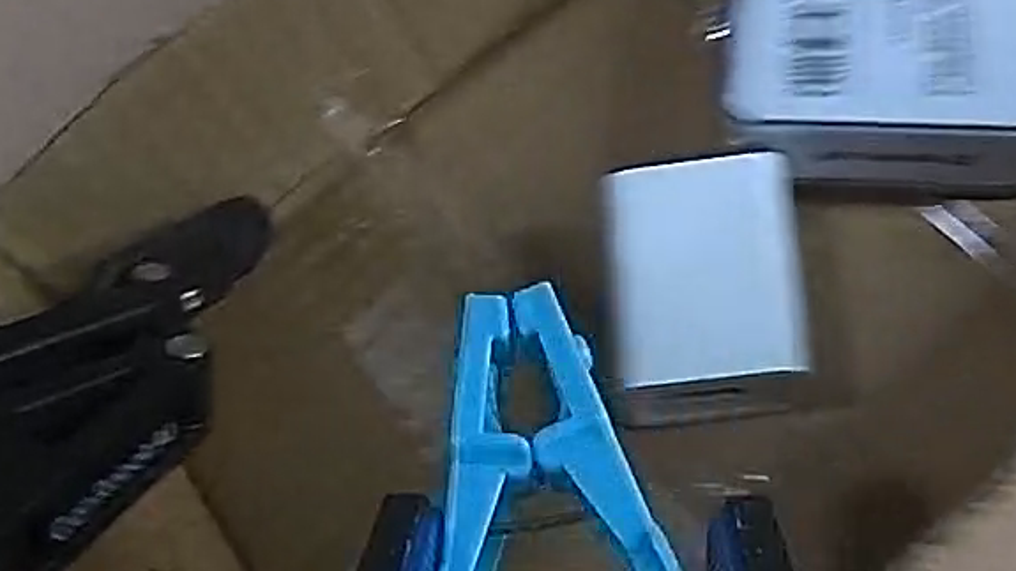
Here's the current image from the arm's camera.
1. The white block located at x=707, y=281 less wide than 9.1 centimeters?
yes
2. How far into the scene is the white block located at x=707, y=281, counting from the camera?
~20.4 centimeters
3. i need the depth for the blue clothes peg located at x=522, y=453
~12.0 centimeters
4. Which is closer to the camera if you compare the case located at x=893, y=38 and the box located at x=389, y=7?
the case
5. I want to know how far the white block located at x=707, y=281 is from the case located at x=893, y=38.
~6.4 centimeters
